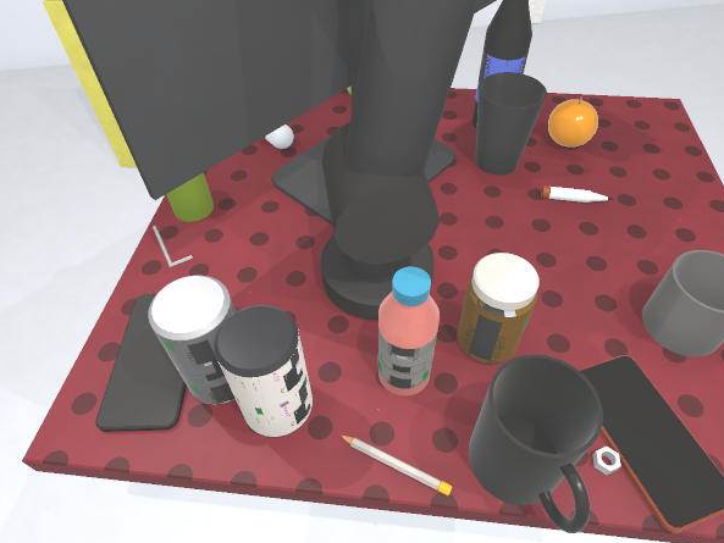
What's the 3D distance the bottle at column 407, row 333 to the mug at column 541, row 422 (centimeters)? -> 15.9
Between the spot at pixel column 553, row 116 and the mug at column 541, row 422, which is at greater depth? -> spot at pixel column 553, row 116
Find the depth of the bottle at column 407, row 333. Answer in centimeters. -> 41.8
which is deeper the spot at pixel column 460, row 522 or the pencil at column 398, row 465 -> spot at pixel column 460, row 522
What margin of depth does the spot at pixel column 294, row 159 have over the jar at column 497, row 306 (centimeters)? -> 27.5
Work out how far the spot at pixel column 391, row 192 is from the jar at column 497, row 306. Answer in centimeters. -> 13.6
